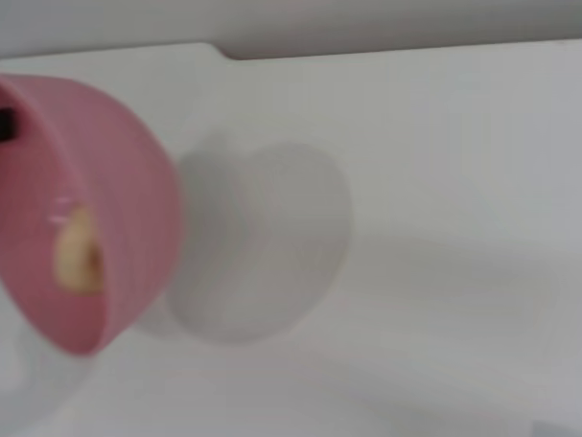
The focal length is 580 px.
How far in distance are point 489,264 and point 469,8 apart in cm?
18.8

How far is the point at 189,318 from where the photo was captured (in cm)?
41.1

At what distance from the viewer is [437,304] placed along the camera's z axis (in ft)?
1.077

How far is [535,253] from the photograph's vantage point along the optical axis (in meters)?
0.316

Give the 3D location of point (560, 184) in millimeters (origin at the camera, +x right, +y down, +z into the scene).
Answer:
(151, -19, 327)

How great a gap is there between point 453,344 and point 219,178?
0.759ft

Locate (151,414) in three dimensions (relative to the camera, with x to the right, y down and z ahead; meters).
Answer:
(-0.092, 0.130, 0.388)

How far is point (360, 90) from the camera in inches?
17.01

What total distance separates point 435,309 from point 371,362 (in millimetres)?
48

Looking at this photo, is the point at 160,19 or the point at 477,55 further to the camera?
the point at 160,19

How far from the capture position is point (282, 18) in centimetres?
47.7

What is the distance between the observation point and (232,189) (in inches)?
17.74

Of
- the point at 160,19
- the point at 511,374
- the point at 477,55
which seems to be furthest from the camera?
the point at 160,19

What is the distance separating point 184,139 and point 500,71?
0.263 meters

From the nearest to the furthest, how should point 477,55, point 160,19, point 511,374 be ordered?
point 511,374
point 477,55
point 160,19

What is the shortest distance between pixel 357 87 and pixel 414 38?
0.061 meters

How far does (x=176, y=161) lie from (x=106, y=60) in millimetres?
206

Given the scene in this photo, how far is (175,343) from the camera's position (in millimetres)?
406

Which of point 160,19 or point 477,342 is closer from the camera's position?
point 477,342

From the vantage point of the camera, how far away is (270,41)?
511 mm

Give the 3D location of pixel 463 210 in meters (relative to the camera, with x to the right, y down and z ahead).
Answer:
(0.103, -0.005, 0.348)

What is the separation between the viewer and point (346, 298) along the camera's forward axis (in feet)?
1.175
